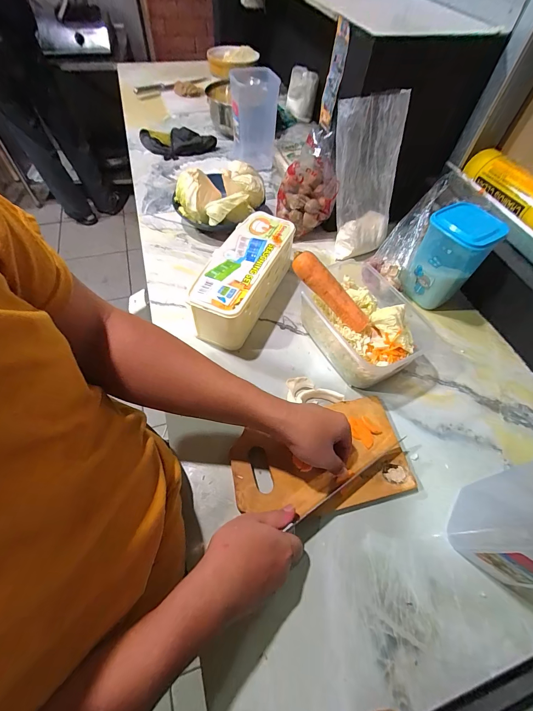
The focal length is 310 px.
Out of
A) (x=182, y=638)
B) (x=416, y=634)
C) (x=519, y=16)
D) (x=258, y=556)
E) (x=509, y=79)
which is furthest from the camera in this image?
(x=509, y=79)

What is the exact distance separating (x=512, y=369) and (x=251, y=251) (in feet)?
1.574

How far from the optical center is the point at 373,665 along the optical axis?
1.045 ft

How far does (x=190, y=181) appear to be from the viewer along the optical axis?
61.8 cm

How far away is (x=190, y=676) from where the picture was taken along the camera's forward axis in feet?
3.052

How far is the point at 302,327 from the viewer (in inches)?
21.66

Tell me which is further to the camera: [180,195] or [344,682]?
[180,195]

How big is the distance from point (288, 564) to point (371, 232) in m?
0.583

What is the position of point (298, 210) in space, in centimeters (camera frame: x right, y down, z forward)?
(6.4, -29.4, 63.3)

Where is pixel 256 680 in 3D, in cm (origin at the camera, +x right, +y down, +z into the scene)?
(-1.0, 31.9, 30.7)

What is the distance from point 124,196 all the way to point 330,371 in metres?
2.210

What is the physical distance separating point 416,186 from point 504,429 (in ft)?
1.703

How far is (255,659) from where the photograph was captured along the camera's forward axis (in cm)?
31.7

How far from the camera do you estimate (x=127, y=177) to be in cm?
208.8

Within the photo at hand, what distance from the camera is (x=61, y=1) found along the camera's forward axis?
151.6cm

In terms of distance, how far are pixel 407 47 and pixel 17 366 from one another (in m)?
0.618

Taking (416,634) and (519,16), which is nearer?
(416,634)

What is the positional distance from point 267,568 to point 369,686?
16.5 cm

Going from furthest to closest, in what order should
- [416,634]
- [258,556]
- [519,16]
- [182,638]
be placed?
1. [519,16]
2. [416,634]
3. [258,556]
4. [182,638]

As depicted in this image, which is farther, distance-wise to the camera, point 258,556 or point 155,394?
point 155,394

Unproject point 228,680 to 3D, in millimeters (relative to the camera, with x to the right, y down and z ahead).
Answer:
(-37, 320, 308)

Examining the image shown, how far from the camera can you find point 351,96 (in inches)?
19.58

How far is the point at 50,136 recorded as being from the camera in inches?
64.60
